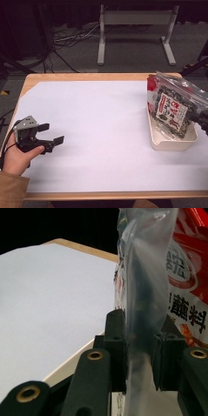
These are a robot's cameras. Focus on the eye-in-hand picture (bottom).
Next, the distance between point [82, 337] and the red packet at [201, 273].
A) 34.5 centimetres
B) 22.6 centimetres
B
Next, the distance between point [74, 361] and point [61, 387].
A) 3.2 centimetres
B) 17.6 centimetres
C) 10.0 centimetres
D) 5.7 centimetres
B
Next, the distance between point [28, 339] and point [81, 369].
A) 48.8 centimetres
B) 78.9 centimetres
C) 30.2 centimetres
C
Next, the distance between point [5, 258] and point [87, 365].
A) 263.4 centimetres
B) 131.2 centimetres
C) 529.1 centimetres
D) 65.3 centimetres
D
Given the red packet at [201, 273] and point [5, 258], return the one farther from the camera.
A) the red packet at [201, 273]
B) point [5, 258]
B
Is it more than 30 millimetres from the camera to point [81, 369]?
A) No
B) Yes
B
